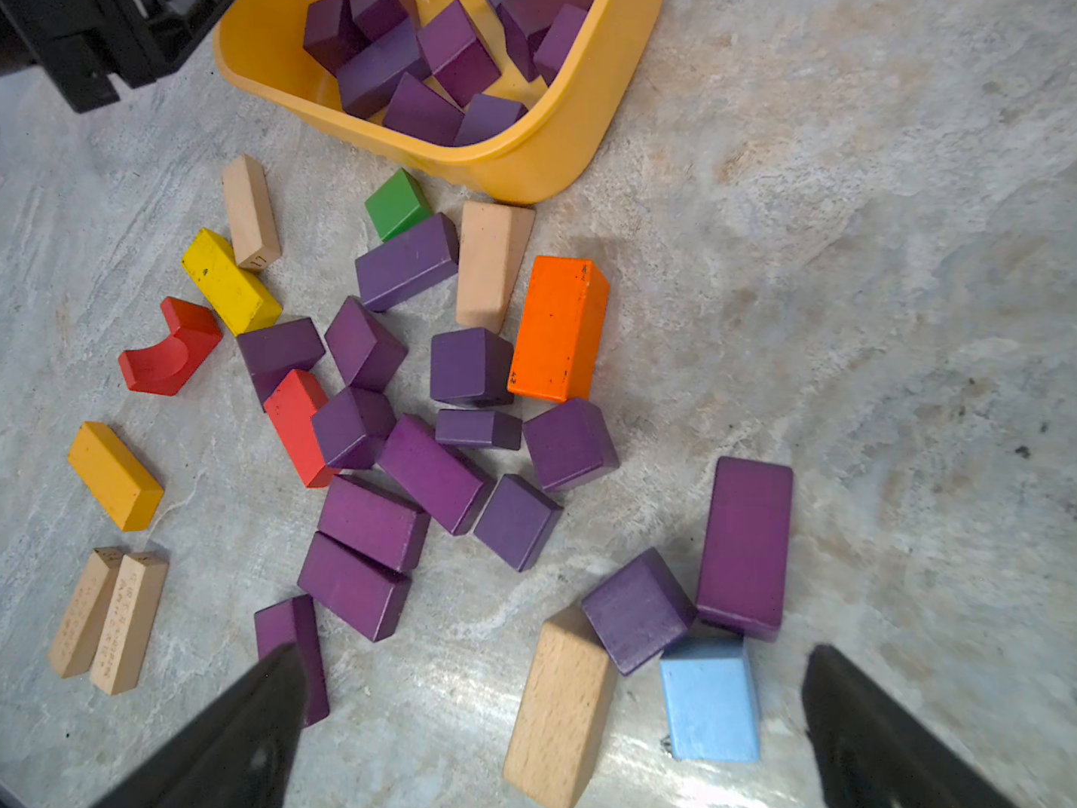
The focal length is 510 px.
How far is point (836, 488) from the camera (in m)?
0.212
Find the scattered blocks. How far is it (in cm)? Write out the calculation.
Position in the image: (436, 471)
Edges: (388, 437), (479, 512)
Size in pixels = sqrt((479 - 388)^2 + (512 - 437)^2) = 118 px
Physical size ≈ 6.5 cm
Depth = focal length * physical size / size in pixels = 510 * 6.5 / 118 = 28.1 cm
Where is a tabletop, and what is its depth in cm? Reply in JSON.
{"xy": [971, 321], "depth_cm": 20.4}
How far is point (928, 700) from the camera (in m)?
0.191
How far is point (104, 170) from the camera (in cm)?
45.3
